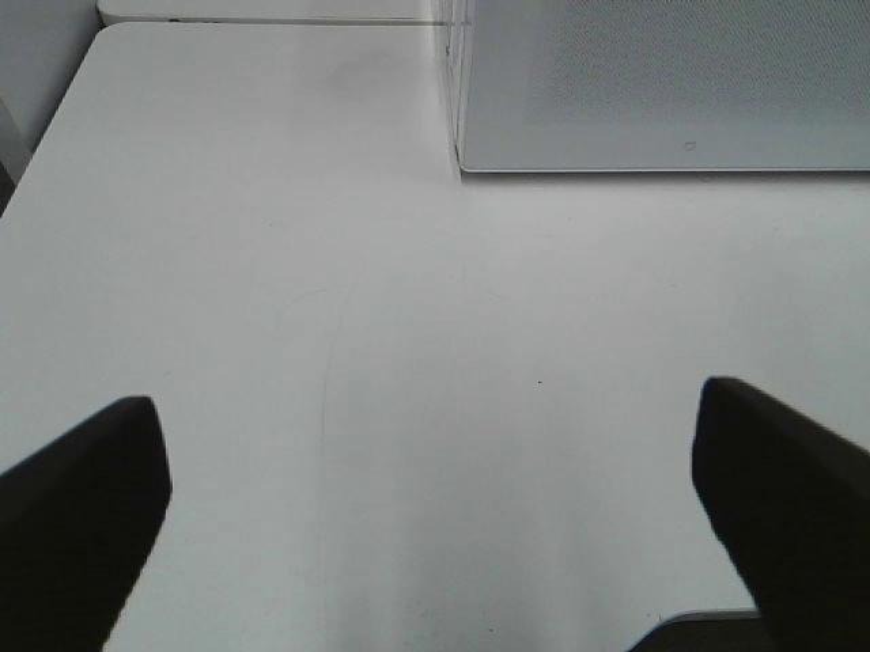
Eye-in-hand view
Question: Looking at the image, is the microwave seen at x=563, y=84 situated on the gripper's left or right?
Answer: Should be right.

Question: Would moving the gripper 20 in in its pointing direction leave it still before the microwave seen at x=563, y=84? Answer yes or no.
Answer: no

